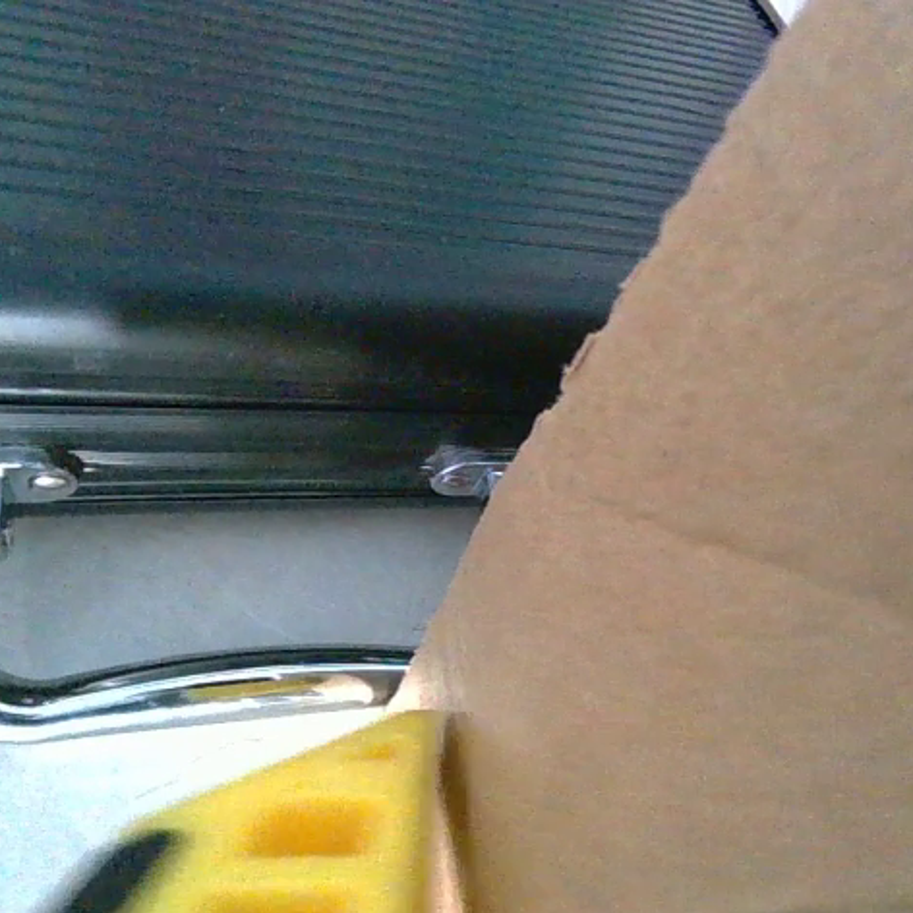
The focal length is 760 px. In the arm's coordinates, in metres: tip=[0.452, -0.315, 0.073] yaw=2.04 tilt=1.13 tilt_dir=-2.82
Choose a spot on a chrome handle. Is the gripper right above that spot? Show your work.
Chrome handle: pixel (97, 699)
Going straight down, the gripper lands at: (477, 754)
Offset right in the image ≈ -0.050 m
Offset up in the image ≈ 0.015 m
Image right, in the arm's axes = (cos(yaw), sin(yaw)) = (cos(2.04), sin(2.04)) = (-0.452, 0.892)
Image up, in the arm's axes = (-sin(yaw), cos(yaw)) = (-0.892, -0.452)
Move = offset right × image right + offset up × image up = -0.050 × (-0.452, 0.892) + 0.015 × (-0.892, -0.452) = (0.009, -0.051) m
Goal = tip + move = (0.452, -0.315) + (0.009, -0.051) = (0.461, -0.366) m
Length of the move = √(0.009² + (-0.051)²) = 0.052 m
Lined up (within 0.02 m)? 0.052 ≥ 0.02, so no
